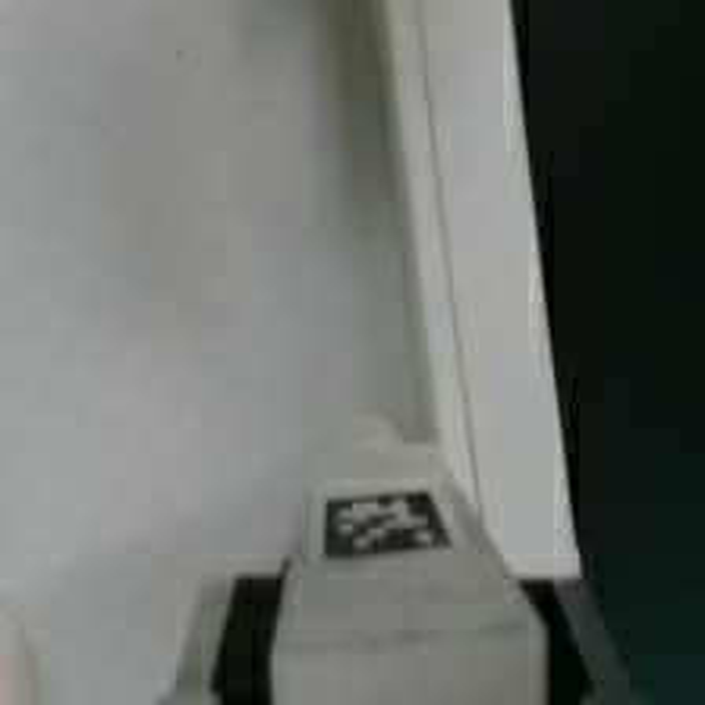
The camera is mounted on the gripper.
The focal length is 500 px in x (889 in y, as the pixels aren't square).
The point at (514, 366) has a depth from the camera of 11.7 cm.
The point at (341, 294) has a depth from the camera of 14.2 cm.
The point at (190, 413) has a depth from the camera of 14.3 cm.
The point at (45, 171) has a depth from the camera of 13.8 cm.
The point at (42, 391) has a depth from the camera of 14.2 cm.
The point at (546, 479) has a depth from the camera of 11.9 cm.
